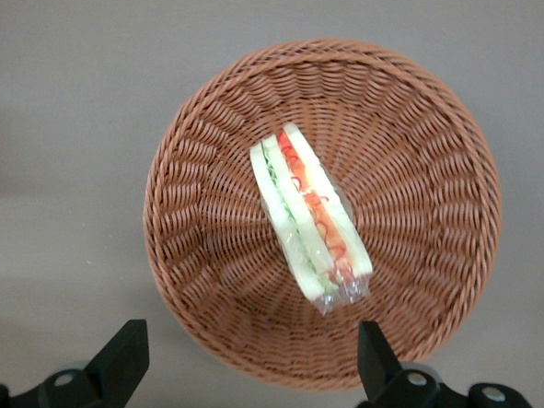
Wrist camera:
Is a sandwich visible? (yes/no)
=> yes
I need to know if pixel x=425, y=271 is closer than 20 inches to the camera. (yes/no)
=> yes
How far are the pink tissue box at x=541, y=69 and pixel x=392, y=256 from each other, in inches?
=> not visible
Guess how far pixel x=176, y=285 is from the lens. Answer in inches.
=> 12.1
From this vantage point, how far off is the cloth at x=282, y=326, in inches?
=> can't see any cloth
